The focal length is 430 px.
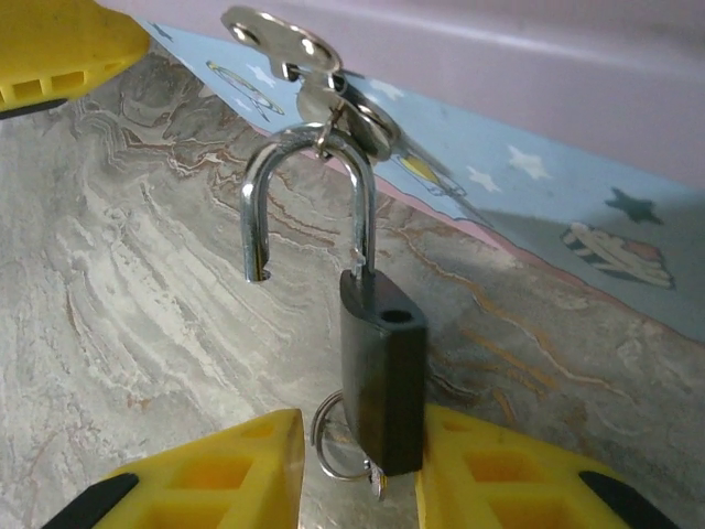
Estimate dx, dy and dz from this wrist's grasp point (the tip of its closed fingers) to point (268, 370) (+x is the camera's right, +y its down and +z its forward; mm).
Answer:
(-26, -5, 29)

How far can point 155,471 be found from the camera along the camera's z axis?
66mm

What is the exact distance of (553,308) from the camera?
9.4 cm

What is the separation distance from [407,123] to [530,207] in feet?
0.082

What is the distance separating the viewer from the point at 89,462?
0.470ft

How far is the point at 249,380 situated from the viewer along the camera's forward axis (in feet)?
0.408

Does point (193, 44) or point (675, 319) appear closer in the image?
point (675, 319)

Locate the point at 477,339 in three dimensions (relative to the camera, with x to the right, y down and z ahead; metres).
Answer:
(0.028, 0.017, 0.099)

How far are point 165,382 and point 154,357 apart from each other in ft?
0.037

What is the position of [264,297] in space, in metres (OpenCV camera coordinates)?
(-0.027, 0.010, 0.132)

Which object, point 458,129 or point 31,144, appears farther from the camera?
point 31,144

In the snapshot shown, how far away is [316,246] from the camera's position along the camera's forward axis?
0.129 meters

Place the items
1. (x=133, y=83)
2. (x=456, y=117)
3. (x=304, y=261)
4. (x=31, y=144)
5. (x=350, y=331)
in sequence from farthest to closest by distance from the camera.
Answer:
(x=31, y=144), (x=133, y=83), (x=304, y=261), (x=350, y=331), (x=456, y=117)

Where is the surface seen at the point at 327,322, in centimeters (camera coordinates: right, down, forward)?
(-0.7, 1.6, 11.9)

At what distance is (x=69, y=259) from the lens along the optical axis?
0.615ft

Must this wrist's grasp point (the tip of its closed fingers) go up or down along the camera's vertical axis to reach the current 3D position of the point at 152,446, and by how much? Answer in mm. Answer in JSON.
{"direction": "down", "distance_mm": 21}

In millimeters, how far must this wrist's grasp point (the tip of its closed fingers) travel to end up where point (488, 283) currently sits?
44

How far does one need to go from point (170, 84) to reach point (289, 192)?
0.103 meters

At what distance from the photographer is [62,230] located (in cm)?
19.8

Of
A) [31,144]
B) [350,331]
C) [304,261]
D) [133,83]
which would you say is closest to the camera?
[350,331]

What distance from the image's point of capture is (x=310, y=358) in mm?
118

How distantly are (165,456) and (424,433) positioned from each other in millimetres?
44

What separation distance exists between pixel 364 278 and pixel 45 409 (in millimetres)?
150

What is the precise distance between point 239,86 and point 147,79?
124 millimetres

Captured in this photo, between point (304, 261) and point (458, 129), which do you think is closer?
point (458, 129)

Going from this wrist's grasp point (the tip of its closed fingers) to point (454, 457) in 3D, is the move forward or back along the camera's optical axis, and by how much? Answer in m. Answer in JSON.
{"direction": "back", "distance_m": 0.025}

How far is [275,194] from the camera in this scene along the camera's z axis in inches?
5.64
